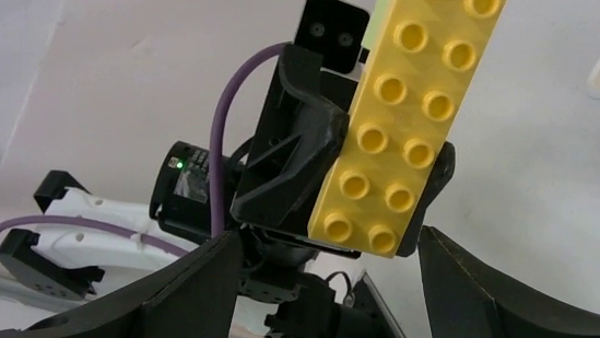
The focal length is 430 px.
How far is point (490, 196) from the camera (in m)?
0.469
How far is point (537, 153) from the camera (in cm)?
43.1
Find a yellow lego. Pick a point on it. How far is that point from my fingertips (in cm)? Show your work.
Where the fingertips would meet: at (330, 237), depth ≈ 14.9 cm
Yellow lego: at (434, 27), depth ≈ 12.8 cm
Ahead = object depth - fingertip depth = 12.8 - 14.9 = -2.1 cm
Right of the fingertips ≈ 3.2 cm
Down from the fingertips ≈ -6.5 cm
Distance = sqrt(ahead^2 + right^2 + down^2) = sqrt((-2.1)^2 + 3.2^2 + (-6.5)^2) = 7.5 cm
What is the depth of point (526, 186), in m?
0.427
